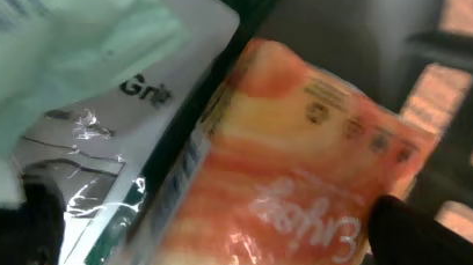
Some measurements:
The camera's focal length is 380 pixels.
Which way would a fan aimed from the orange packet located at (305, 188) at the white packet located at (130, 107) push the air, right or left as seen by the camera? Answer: left
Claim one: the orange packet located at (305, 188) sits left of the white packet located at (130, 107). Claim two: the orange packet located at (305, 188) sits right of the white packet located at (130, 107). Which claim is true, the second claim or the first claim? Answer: the second claim
